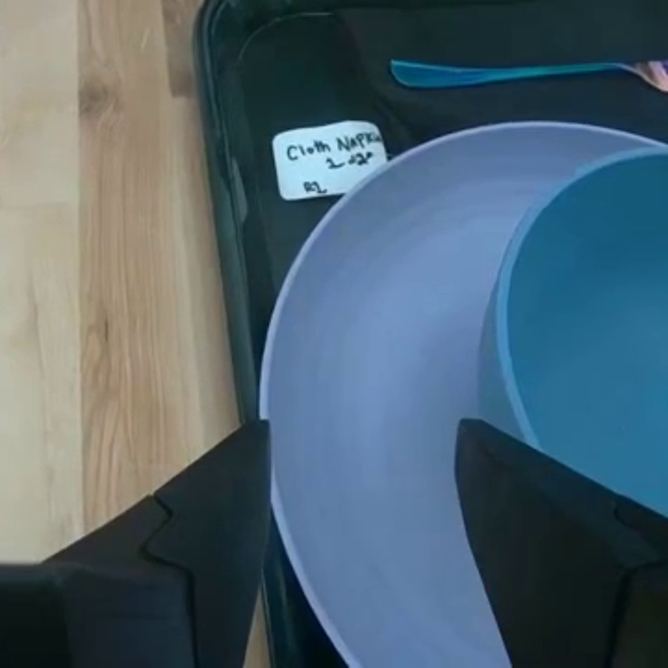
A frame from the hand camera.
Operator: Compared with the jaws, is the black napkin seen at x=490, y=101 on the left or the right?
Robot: right
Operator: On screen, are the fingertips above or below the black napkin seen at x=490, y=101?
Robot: Below
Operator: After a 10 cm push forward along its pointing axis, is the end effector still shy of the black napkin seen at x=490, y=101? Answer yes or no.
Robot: Yes
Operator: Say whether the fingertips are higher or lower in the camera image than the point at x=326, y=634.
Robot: Higher
